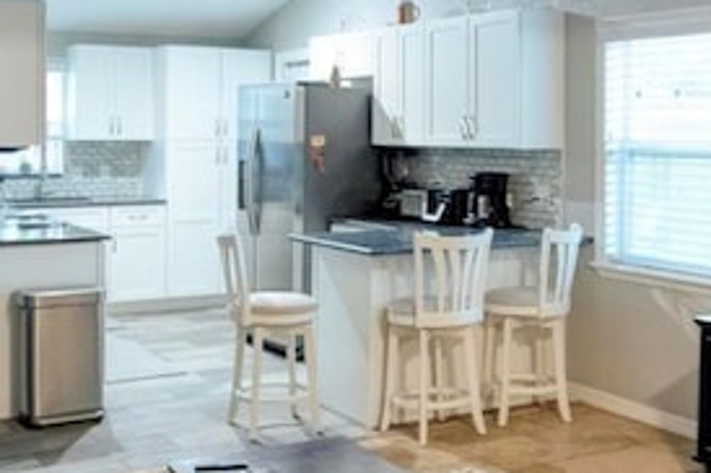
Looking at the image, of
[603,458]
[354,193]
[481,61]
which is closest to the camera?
[603,458]

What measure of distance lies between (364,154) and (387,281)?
2.27 meters

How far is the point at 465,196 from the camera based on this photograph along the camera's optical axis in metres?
7.00

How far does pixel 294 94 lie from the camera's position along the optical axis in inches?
298

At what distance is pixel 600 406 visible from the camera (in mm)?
6086

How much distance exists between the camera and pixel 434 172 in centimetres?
764

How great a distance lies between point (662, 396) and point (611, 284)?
0.66 m

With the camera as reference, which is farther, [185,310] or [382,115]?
[185,310]

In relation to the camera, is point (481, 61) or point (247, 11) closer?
point (481, 61)

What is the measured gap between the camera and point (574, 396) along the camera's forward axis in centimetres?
627

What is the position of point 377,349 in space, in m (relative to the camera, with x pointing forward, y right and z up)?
(5.70, 0.11, -0.56)

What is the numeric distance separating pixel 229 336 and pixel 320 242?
2.52m

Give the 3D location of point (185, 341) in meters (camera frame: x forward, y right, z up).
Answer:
(8.11, -1.16, -0.73)

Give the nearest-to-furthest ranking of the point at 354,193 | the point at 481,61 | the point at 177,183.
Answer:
1. the point at 481,61
2. the point at 354,193
3. the point at 177,183

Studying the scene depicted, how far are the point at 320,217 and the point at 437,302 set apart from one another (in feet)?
7.23

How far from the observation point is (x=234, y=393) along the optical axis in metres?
5.84

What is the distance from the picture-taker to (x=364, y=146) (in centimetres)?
784

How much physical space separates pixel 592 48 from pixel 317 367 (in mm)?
2212

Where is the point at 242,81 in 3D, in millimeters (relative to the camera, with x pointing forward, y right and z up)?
(9710, -922, 1276)

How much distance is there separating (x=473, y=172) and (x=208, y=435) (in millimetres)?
2548

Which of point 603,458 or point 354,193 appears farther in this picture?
point 354,193

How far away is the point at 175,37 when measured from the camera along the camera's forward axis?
395 inches

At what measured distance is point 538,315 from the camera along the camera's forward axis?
574 cm
